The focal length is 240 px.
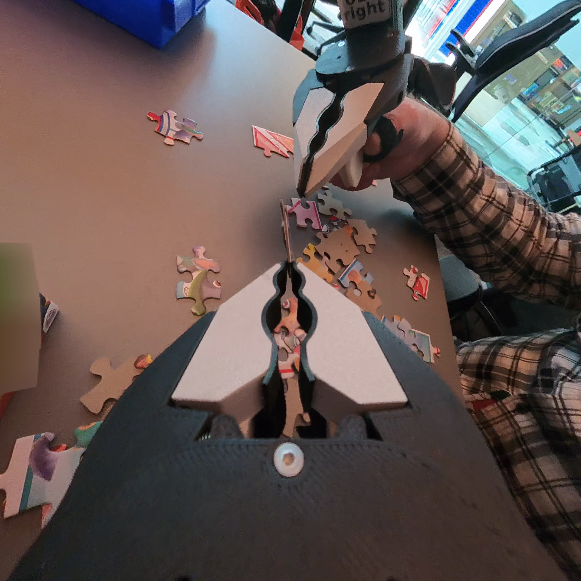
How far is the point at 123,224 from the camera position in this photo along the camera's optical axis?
19.4 cm

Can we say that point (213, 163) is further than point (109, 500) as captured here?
Yes

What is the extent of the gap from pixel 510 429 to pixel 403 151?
0.366 meters

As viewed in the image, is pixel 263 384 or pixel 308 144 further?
pixel 308 144

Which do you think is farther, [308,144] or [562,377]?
[562,377]

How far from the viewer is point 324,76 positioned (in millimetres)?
206

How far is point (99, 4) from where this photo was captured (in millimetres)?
266

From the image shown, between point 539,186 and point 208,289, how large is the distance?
3.256 m

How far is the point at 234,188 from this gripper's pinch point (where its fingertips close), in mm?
153

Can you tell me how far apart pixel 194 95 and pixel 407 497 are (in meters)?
0.388

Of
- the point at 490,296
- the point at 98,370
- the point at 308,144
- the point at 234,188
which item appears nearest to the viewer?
the point at 98,370

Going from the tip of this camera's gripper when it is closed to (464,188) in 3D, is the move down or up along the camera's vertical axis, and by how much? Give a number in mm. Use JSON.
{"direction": "up", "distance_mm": 109}

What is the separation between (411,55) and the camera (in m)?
0.187

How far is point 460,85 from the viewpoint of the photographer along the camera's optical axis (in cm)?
306.2

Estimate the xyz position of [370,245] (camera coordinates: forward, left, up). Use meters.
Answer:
(0.315, -0.104, 0.058)

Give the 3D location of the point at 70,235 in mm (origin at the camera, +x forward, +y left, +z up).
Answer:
(175, 158, 39)

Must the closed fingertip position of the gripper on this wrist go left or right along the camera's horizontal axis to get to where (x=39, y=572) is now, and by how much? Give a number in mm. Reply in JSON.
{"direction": "left", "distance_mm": 41}

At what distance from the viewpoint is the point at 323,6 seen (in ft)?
8.674

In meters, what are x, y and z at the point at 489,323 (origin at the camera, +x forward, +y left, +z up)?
(0.651, -0.531, -0.088)

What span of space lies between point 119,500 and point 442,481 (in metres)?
0.060

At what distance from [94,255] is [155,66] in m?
0.257

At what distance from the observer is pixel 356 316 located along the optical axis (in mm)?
92

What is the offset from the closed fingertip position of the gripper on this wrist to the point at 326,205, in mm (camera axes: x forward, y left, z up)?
(155, -45, 91)

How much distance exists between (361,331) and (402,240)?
306mm

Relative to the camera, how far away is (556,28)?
50.54 inches

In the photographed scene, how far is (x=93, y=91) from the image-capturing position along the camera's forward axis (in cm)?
23.3

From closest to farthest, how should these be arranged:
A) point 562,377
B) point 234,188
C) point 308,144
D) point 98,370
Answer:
point 98,370, point 308,144, point 234,188, point 562,377
